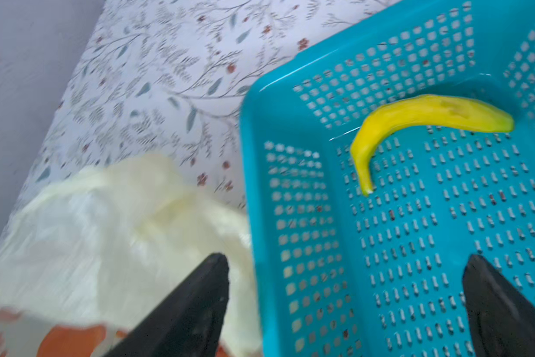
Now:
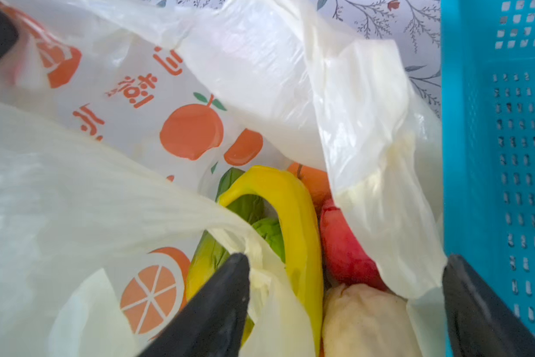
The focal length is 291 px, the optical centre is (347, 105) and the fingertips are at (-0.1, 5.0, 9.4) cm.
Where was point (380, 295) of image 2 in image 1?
out of view
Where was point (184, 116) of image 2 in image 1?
[52, 341]
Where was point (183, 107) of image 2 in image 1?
[48, 335]
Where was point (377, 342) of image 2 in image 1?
out of view
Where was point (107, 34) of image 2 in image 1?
out of view
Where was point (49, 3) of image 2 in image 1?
out of view
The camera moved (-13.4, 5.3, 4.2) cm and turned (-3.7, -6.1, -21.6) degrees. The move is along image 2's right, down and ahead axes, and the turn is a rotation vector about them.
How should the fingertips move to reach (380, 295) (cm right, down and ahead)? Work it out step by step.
Match in image 1: out of view, so can't triangulate
Depth ≈ 18.9 cm
Right of the camera ≈ 2.2 cm
Down from the camera ≈ 11.6 cm
Offset = (right, down, depth) - fingertips = (2.2, 11.6, 18.9) - (-0.1, 5.0, 9.4) = (2.3, 6.6, 9.5) cm
Between the fingers? no
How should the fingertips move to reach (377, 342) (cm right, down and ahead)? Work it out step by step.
Match in image 1: out of view, so can't triangulate
Depth ≈ 17.2 cm
Right of the camera ≈ 1.8 cm
Down from the camera ≈ 13.2 cm
Offset = (right, down, depth) - fingertips = (1.8, 13.2, 17.2) - (-0.1, 5.0, 9.4) = (1.9, 8.2, 7.8) cm
Between the fingers? no
